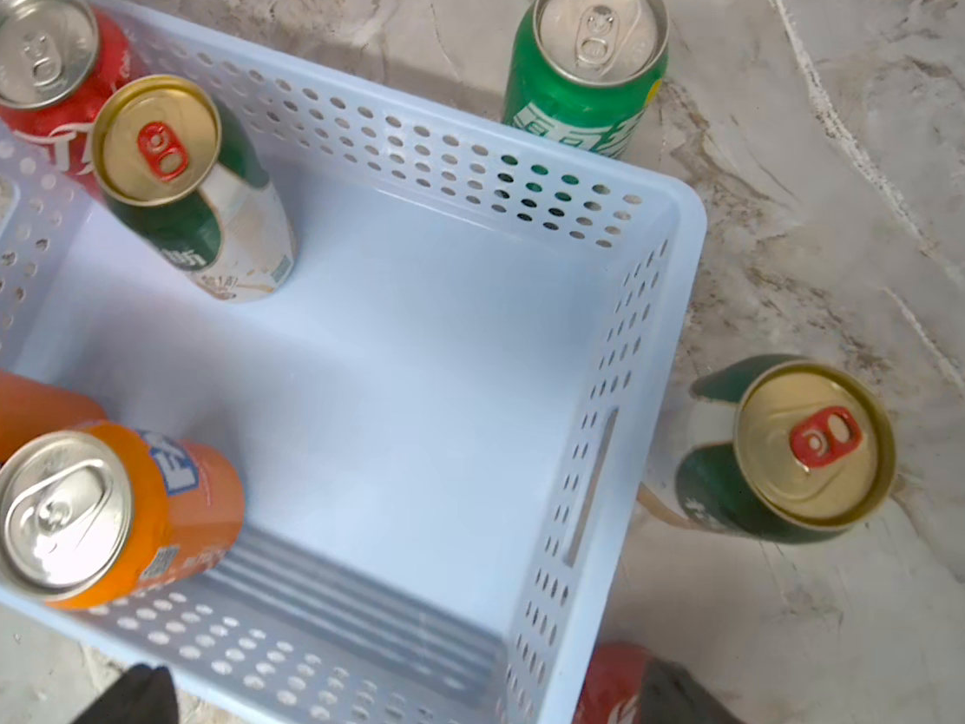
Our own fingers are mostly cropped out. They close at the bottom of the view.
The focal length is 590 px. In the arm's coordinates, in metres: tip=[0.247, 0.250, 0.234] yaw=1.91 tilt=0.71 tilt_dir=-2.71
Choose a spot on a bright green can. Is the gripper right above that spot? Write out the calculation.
Bright green can: at (589, 46)
Going straight down, the gripper lands at: (444, 571)
Offset right in the image ≈ 0.063 m
Offset up in the image ≈ 0.200 m
Image right, in the arm's axes = (cos(yaw), sin(yaw)) = (cos(1.91), sin(1.91)) = (-0.333, 0.943)
Image up, in the arm's axes = (-sin(yaw), cos(yaw)) = (-0.943, -0.333)
Move = offset right * image right + offset up * image up = 0.063 * (-0.333, 0.943) + 0.200 * (-0.943, -0.333) = (-0.210, -0.007) m
New position = tip + move = (0.247, 0.250) + (-0.210, -0.007) = (0.037, 0.243) m
Distance to move = sqrt((-0.210)^2 + (-0.007)^2) = 0.210 m
Lined up (within 0.02 m)? 0.210 >= 0.02, so no
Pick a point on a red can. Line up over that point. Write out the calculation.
Red can: at (51, 49)
Going straight down, the gripper lands at: (444, 571)
Offset right in the image ≈ -0.162 m
Offset up in the image ≈ 0.203 m
Image right, in the arm's axes = (cos(yaw), sin(yaw)) = (cos(1.91), sin(1.91)) = (-0.333, 0.943)
Image up, in the arm's axes = (-sin(yaw), cos(yaw)) = (-0.943, -0.333)
Move = offset right * image right + offset up * image up = -0.162 * (-0.333, 0.943) + 0.203 * (-0.943, -0.333) = (-0.137, -0.220) m
New position = tip + move = (0.247, 0.250) + (-0.137, -0.220) = (0.110, 0.030) m
Distance to move = sqrt((-0.137)^2 + (-0.220)^2) = 0.259 m
Already lined up (within 0.02 m)? 0.259 >= 0.02, so no
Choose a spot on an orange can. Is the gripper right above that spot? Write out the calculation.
Orange can: at (115, 509)
Going straight down, the gripper lands at: (444, 571)
Offset right in the image ≈ -0.113 m
Offset up in the image ≈ 0.027 m
Image right, in the arm's axes = (cos(yaw), sin(yaw)) = (cos(1.91), sin(1.91)) = (-0.333, 0.943)
Image up, in the arm's axes = (-sin(yaw), cos(yaw)) = (-0.943, -0.333)
Move = offset right * image right + offset up * image up = -0.113 * (-0.333, 0.943) + 0.027 * (-0.943, -0.333) = (0.012, -0.116) m
New position = tip + move = (0.247, 0.250) + (0.012, -0.116) = (0.259, 0.134) m
Distance to move = sqrt(0.012^2 + (-0.116)^2) = 0.117 m
Lined up (within 0.02 m)? 0.117 >= 0.02, so no
